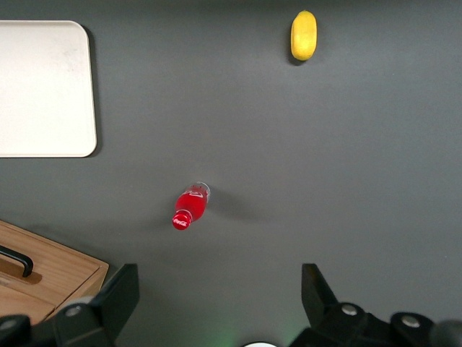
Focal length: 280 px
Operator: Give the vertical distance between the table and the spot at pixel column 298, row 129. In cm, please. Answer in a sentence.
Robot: It's 0.0 centimeters up.
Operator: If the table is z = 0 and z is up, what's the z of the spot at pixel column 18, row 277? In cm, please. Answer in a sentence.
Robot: It's 12.5 centimeters up.
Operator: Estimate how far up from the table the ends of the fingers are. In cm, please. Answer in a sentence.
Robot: The tips are 44.7 centimeters up.
